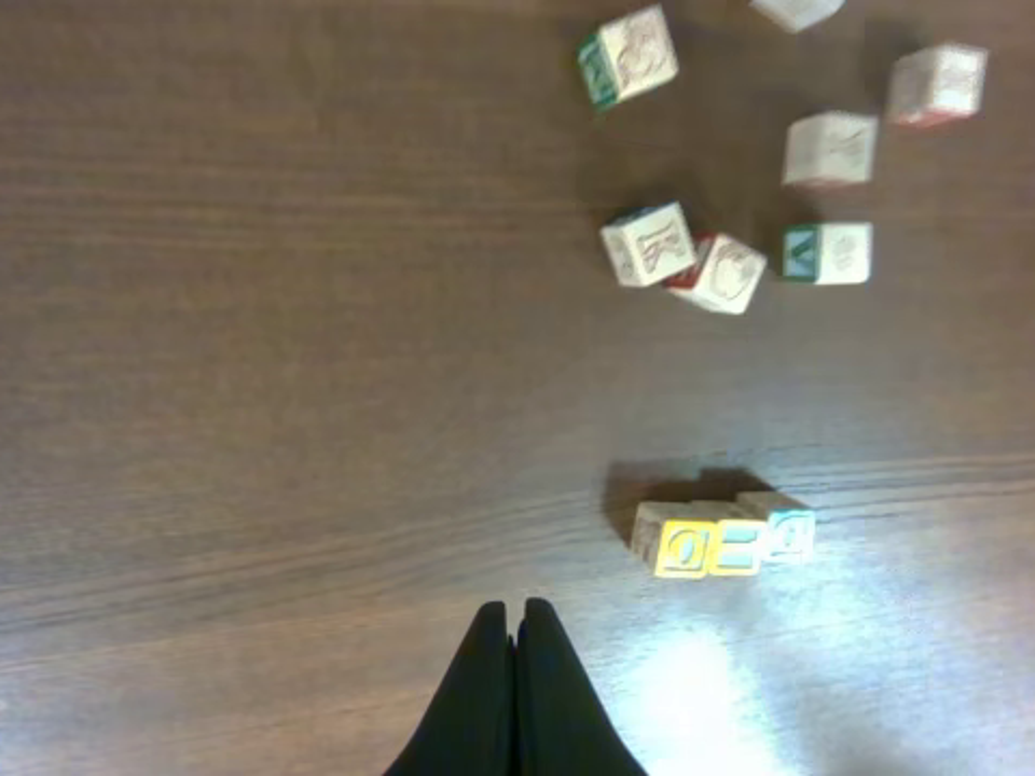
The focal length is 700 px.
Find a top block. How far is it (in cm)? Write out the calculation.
Pixel: (628, 57)
Edges: (584, 75), (670, 40)
Apparent size = √((670 - 584)² + (75 - 40)²) = 93 px
Actual size ≈ 4.0 cm
Depth = focal length · actual size / apparent size = 700 · 4.0 / 93 = 30.1 cm
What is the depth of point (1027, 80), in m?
0.408
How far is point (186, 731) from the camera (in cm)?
33.2
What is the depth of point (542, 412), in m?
0.357
